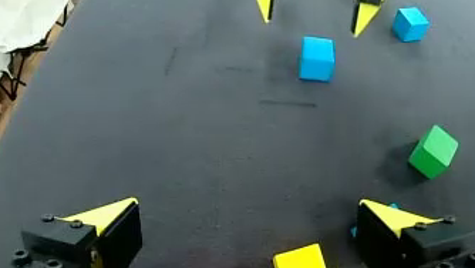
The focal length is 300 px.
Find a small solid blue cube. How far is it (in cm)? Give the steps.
Position in the image: (316, 59)
Endpoints: (316, 37), (316, 80)
Span in pixels = 80 - 37 = 43 px
True span ≈ 4.2 cm
Depth = focal length * true span / span in pixels = 300 * 4.2 / 43 = 29.3 cm
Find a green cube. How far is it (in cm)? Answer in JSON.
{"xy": [434, 153], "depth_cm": 21.1}
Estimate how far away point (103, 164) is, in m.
0.243
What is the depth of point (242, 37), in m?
0.332
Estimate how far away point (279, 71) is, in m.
0.302
